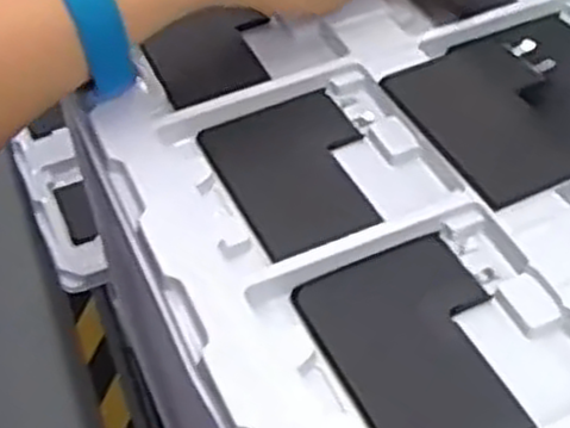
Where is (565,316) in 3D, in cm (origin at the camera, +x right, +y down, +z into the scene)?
(9.8, 3.6, 31.3)

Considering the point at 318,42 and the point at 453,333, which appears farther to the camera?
the point at 318,42

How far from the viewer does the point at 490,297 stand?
33.0 cm

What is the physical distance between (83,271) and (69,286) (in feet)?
0.057

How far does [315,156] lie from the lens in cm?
38.5

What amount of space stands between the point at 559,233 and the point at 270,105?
143mm

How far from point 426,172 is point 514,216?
45 mm

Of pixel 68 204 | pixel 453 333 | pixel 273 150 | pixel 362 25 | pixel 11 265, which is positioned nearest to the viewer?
pixel 453 333

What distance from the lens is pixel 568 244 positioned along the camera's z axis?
0.336 metres

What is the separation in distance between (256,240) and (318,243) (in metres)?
0.025

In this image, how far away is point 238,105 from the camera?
16.10 inches

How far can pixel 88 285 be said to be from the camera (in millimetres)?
646

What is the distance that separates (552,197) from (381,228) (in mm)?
69

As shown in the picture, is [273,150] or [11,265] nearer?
[273,150]

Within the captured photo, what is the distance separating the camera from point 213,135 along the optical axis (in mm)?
405

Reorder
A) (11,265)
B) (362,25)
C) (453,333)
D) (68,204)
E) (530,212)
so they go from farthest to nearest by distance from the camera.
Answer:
(11,265)
(68,204)
(362,25)
(530,212)
(453,333)

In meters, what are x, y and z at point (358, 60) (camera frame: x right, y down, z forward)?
(0.034, -0.070, 0.414)

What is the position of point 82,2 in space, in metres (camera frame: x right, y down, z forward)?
(-0.079, -0.082, 0.355)

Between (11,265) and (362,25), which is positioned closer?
(362,25)

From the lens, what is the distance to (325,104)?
0.410m

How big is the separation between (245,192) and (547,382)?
0.141 meters

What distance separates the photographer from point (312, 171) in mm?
379

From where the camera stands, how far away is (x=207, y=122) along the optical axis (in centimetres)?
40.5
